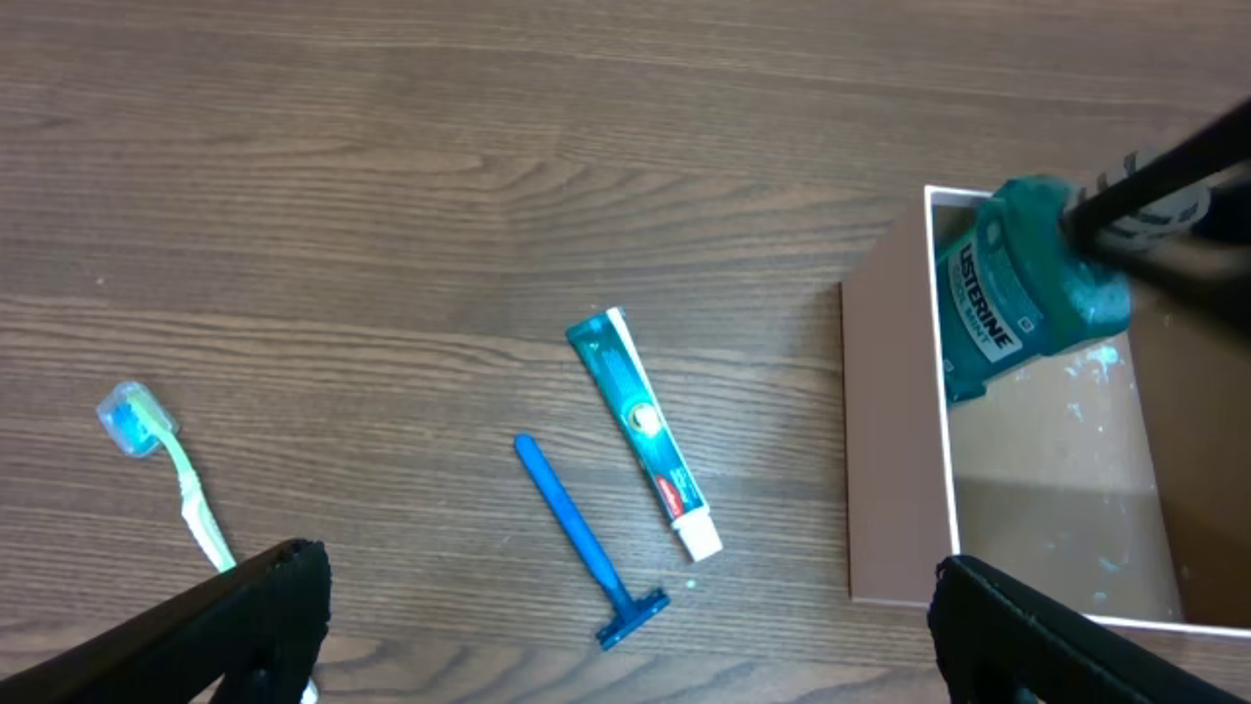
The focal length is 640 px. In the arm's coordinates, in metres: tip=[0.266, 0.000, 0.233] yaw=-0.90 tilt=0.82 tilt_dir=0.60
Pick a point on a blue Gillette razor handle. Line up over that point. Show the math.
Blue Gillette razor handle: at (640, 609)
Where the gripper would land: (585, 587)
Error right in the image: about 0.027 m
Error up in the image: about -0.010 m
Image right, in the arm's axes = (cos(yaw), sin(yaw)) = (cos(-0.90), sin(-0.90)) = (0.622, -0.783)
Image up, in the arm's axes = (-sin(yaw), cos(yaw)) = (0.783, 0.622)
Move = error right * image right + error up * image up = 0.027 * (0.622, -0.783) + (-0.010) * (0.783, 0.622) = (0.009, -0.027) m
New position = tip + move = (0.266, 0.000) + (0.009, -0.027) = (0.275, -0.027) m
Distance to move = sqrt(0.009^2 + (-0.027)^2) = 0.028 m
Already lined up (within 0.02 m)? 0.028 >= 0.02, so no
